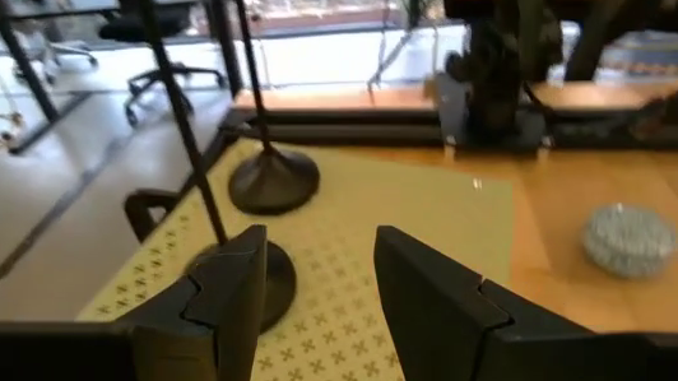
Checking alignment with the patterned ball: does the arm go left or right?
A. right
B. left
A
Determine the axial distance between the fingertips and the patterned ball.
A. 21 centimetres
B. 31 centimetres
A
